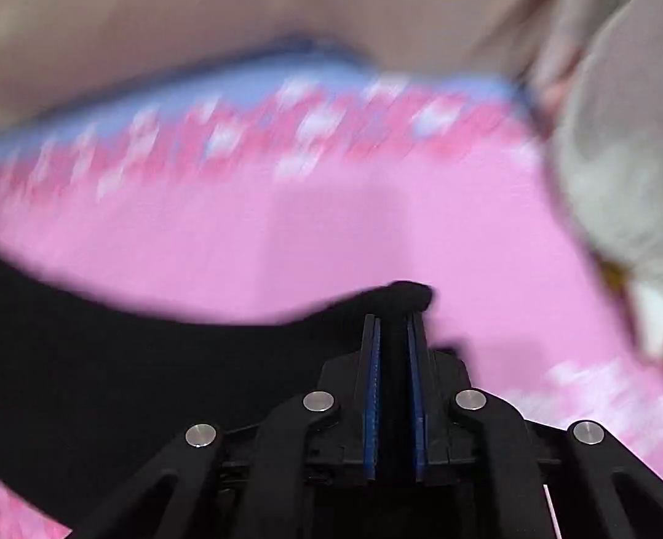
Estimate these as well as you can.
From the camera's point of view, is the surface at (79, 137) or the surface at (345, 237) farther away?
surface at (79, 137)
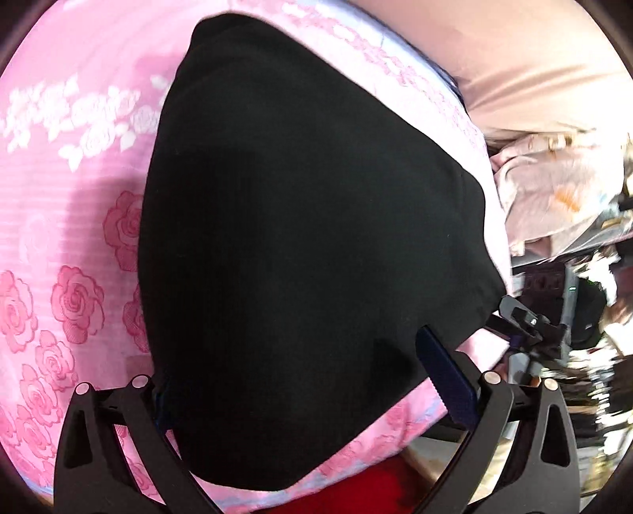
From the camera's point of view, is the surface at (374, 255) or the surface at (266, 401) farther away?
surface at (374, 255)
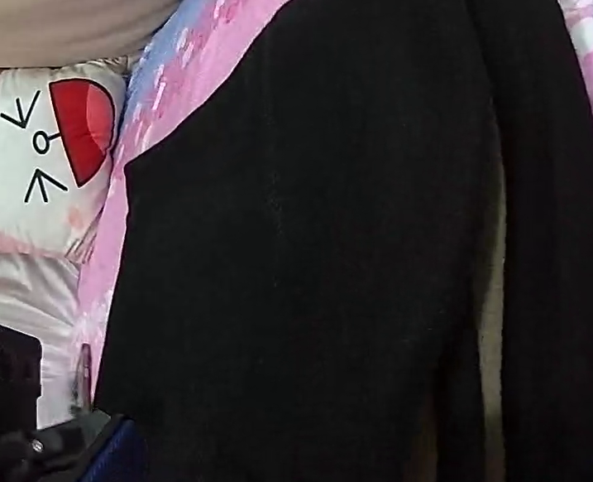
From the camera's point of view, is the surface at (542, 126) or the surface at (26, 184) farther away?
surface at (26, 184)
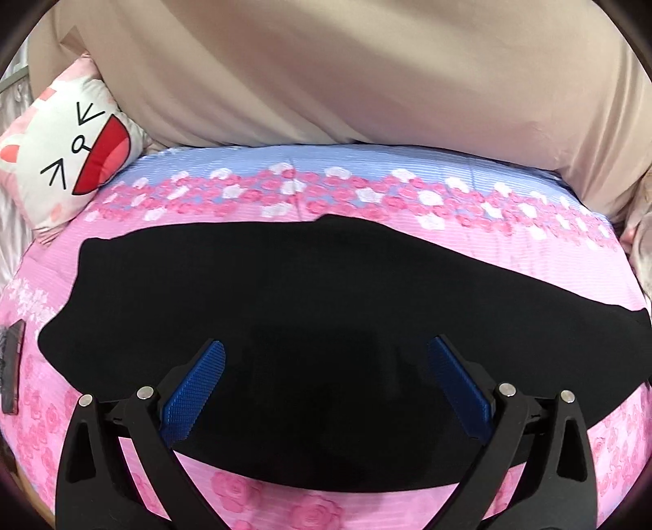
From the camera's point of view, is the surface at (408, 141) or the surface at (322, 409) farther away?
surface at (408, 141)
